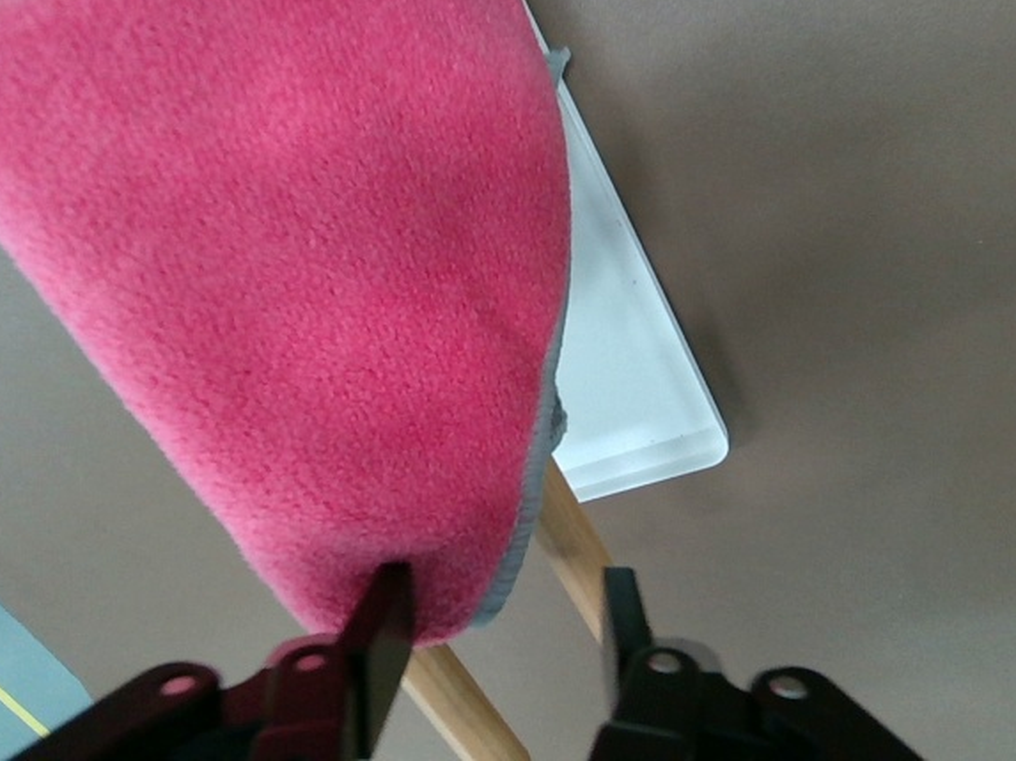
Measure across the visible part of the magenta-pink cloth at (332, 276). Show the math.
True size ≈ 10.5 cm
Edges: (27, 276), (566, 276)
Size in the image = 566 − 27 = 539 px
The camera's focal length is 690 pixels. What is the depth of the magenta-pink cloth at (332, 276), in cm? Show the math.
Distance from the camera = focal length × true size ÷ size in the image = 690 × 10.5 ÷ 539 = 13.4 cm
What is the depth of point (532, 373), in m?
0.15
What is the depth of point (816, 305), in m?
0.24
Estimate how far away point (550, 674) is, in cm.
35.5
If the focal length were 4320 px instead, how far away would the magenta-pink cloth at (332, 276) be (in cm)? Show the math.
Distance from the camera = focal length × true size ÷ size in the image = 4320 × 10.5 ÷ 539 = 84.2 cm
